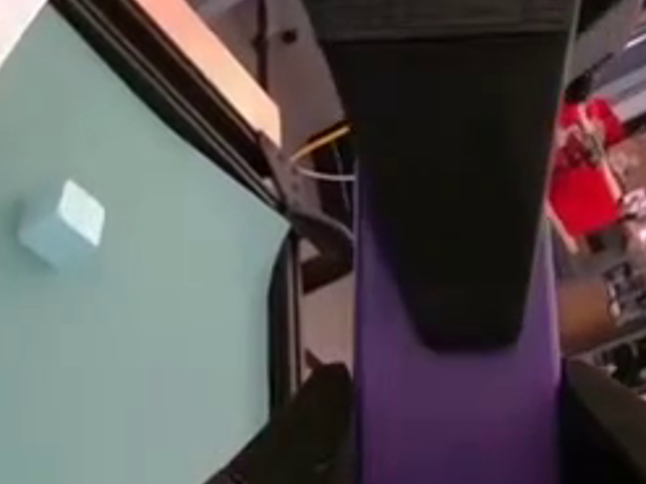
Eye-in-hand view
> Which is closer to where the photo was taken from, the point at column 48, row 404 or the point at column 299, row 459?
point at column 299, row 459
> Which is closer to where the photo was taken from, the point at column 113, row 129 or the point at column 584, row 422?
point at column 584, row 422
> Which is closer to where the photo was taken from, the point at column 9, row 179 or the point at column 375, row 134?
point at column 375, row 134
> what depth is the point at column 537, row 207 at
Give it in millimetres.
91
